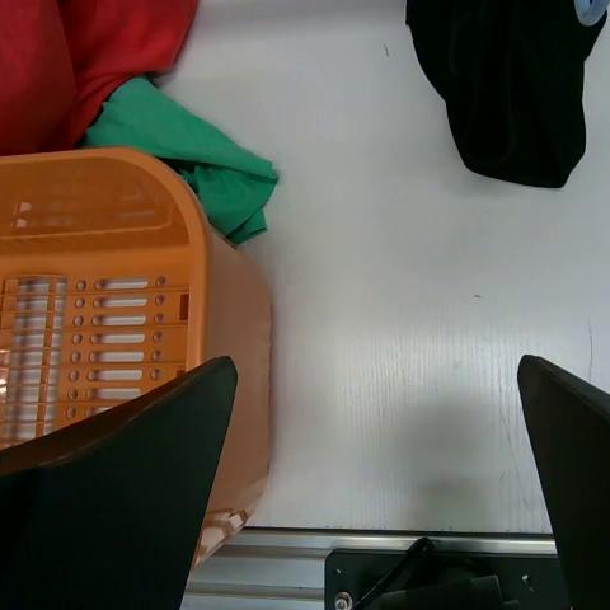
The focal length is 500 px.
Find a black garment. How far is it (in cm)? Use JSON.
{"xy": [502, 60], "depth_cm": 26.3}
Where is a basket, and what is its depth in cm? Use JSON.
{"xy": [107, 289], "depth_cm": 43.5}
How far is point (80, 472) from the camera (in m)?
0.07
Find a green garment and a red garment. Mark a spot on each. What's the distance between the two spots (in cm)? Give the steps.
Green garment: pixel (231, 181), depth ≈ 42.7 cm
Red garment: pixel (48, 57), depth ≈ 36.9 cm
Difference in the image plane ≈ 14.4 cm
Depth difference = 42.7 - 36.9 = 5.8 cm
Distance = sqrt(difference in the image plane^2 + depth difference^2) = sqrt(14.4^2 + 5.8^2) = 15.5 cm
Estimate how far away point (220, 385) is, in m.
0.14
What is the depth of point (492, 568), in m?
0.36
